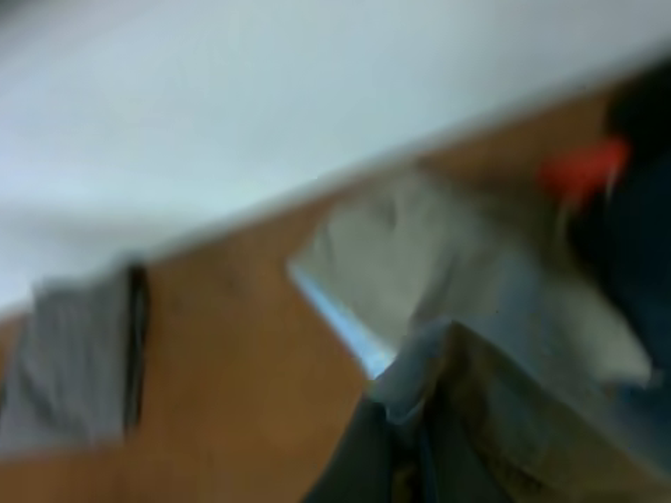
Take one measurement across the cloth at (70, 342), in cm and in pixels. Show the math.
Physical size ≈ 25.9 cm
Endpoints: (61, 447), (75, 285)
Size in the image = sqrt((75 - 61)^2 + (447 - 285)^2) = 163 px
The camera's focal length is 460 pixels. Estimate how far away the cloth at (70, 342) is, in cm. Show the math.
Distance = focal length * physical size / size in the image = 460 * 25.9 / 163 = 73.1 cm
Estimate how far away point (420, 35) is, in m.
0.489
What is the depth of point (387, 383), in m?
0.086
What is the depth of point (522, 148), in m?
0.574
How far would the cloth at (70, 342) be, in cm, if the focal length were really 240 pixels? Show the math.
Distance = focal length * physical size / size in the image = 240 * 25.9 / 163 = 38.1 cm
